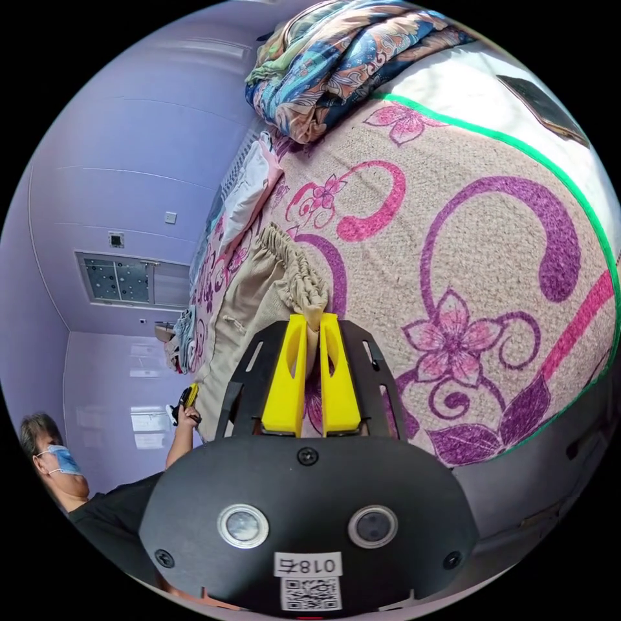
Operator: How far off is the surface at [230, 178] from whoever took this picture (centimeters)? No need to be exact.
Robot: 83 cm
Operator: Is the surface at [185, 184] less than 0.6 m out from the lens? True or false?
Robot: false
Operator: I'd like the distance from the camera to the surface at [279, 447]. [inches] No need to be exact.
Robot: 2 in
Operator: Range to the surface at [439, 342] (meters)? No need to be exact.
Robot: 0.11 m
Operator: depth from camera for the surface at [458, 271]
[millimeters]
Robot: 101 mm
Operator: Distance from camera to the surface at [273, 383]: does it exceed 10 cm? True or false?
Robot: false
